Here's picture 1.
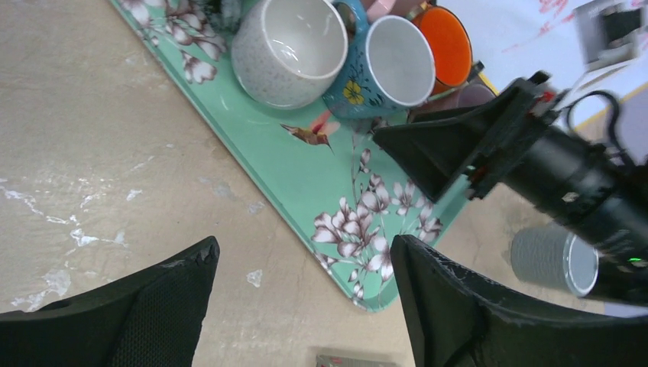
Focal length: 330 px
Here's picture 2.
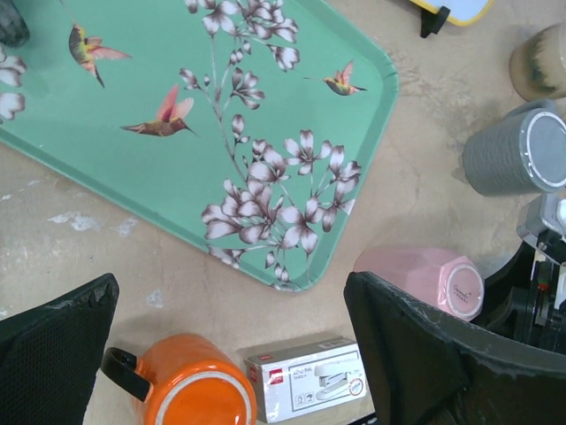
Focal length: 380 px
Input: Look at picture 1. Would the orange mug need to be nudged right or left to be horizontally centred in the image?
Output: left
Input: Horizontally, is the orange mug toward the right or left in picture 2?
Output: left
